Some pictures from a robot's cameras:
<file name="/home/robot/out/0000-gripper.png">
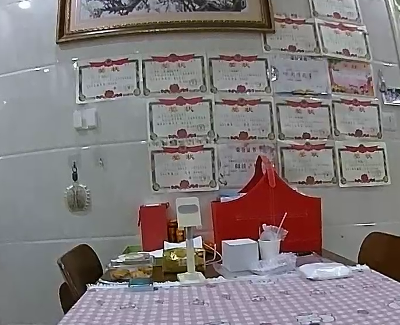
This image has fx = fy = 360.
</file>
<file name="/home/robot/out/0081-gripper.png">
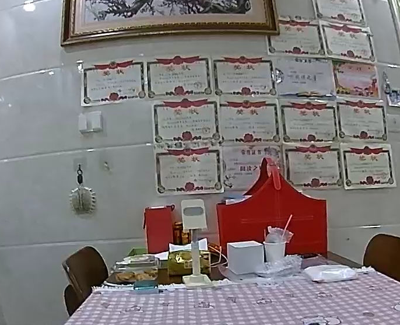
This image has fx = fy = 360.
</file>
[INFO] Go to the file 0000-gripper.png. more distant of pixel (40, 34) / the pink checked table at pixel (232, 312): Pixel (40, 34).
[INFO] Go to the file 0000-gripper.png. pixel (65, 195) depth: 1.5 m.
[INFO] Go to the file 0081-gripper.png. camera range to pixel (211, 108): 1.5 m.
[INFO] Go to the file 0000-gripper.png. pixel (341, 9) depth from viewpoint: 1.6 m.
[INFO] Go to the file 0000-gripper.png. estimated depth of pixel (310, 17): 1.6 m.
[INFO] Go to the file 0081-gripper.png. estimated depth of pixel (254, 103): 1.5 m.
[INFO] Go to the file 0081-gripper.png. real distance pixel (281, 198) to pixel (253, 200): 0.1 m.
